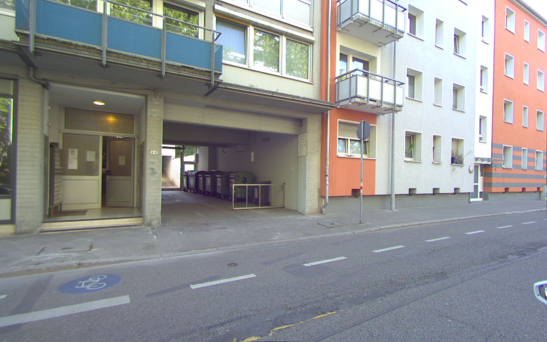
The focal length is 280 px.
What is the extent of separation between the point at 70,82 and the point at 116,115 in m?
2.72

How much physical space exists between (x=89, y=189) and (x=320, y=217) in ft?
24.3

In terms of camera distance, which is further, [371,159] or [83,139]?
[371,159]

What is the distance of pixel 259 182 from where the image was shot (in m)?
11.1

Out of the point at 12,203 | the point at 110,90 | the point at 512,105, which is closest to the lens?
the point at 12,203

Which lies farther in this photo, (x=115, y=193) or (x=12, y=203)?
(x=115, y=193)

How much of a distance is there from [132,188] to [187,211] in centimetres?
205

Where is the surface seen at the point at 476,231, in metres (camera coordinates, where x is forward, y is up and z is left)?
(7.79, -1.57, -5.58)

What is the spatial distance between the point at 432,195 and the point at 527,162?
11.3 metres

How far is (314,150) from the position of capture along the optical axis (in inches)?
403

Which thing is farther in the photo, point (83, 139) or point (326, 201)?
point (326, 201)

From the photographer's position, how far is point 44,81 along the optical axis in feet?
20.8

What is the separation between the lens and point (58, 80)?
6413mm

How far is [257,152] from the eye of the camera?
44.8ft

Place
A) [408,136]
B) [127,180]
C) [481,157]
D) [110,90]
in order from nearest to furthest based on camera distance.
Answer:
[110,90] → [127,180] → [408,136] → [481,157]

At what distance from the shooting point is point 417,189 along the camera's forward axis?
43.2 feet

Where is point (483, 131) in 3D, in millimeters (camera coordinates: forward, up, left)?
(16471, 2337, -12202)

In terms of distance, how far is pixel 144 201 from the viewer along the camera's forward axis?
741 centimetres

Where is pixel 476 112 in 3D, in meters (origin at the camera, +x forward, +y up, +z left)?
(16.07, 3.34, -11.49)

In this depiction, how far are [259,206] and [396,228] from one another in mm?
5170

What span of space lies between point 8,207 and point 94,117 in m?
3.67

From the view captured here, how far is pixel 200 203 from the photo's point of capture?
11.7 metres

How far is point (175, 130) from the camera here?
500 inches
